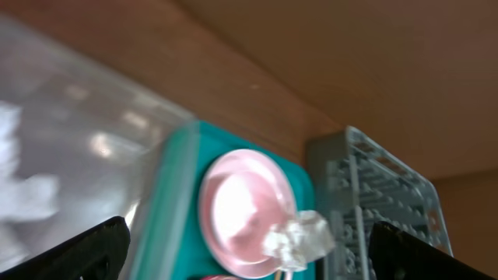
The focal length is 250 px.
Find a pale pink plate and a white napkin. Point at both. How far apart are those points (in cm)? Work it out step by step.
Pale pink plate: pixel (246, 198), depth ≈ 38.7 cm
White napkin: pixel (298, 242), depth ≈ 33.9 cm
Gap in the image plane ≈ 8.5 cm
Depth gap = 38.7 − 33.9 = 4.8 cm
Straight-line distance = √(gap in the image plane² + depth gap²) = √(8.5² + 4.8²) = 9.8 cm
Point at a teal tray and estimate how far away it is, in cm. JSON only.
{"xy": [194, 264], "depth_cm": 31.3}
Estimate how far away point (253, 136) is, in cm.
45.4
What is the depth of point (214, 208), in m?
0.343
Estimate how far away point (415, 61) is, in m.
0.489
